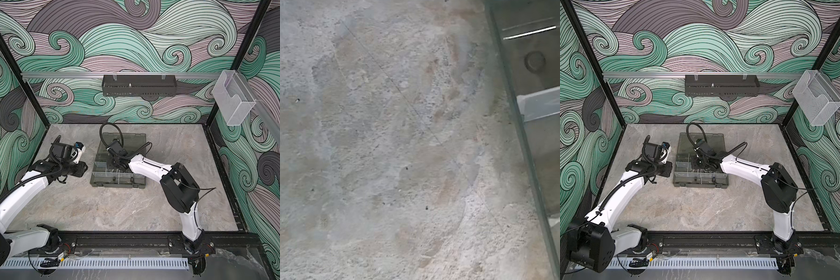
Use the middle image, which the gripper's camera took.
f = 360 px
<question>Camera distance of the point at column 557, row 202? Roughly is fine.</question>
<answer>approximately 23 cm</answer>
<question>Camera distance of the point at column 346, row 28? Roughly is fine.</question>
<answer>approximately 29 cm</answer>
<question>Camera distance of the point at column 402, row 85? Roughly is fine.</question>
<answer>approximately 27 cm</answer>
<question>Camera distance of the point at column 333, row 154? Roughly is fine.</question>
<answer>approximately 28 cm</answer>
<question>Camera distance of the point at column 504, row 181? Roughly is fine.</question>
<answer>approximately 24 cm</answer>
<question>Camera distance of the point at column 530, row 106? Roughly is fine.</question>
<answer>approximately 21 cm</answer>
